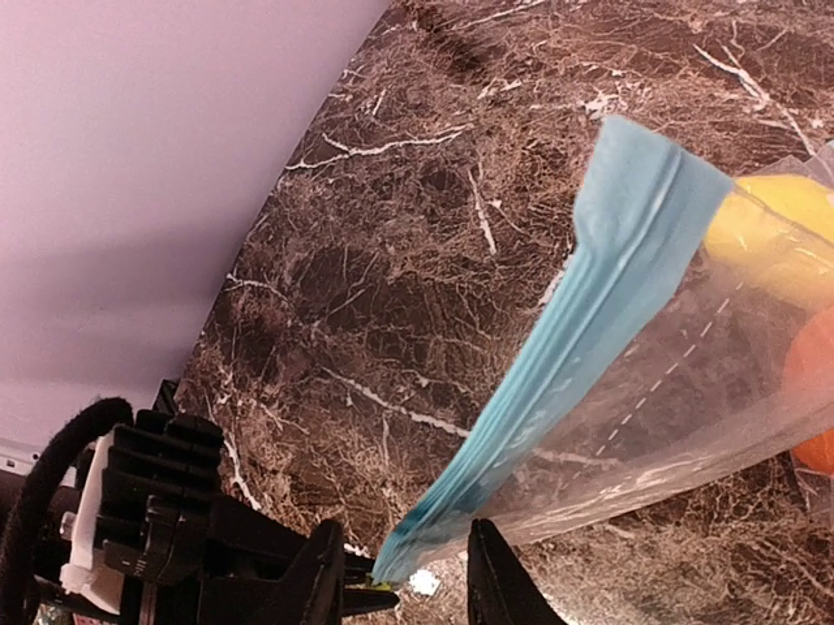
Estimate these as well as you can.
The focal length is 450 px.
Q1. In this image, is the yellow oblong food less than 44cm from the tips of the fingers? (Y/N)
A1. Y

